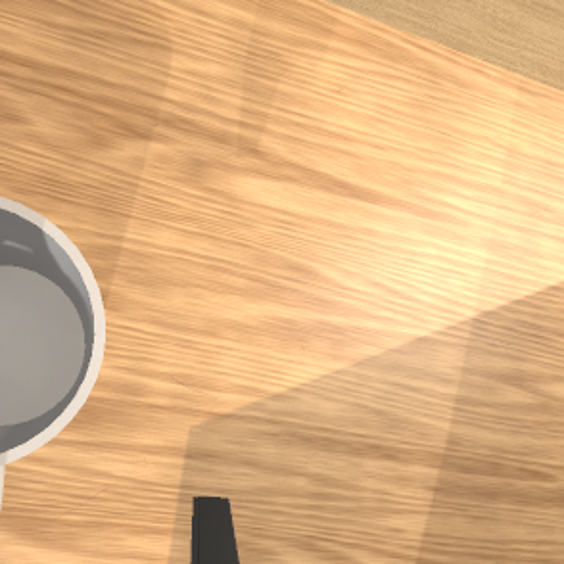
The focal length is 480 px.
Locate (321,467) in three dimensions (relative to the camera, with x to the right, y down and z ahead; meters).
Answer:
(0.018, 0.090, 0.229)

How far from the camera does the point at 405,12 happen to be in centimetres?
154.6

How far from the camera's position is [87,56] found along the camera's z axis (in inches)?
8.49

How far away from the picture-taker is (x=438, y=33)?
5.195 feet

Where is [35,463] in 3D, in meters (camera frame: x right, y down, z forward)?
(-0.101, 0.075, 0.175)

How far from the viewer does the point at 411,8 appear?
1.557m

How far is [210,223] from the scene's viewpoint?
227mm

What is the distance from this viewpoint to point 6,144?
194 millimetres

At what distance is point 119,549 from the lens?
0.183 meters

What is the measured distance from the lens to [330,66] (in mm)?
270

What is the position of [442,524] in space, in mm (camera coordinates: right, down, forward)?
(80, 125, 252)

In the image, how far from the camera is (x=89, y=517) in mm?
180
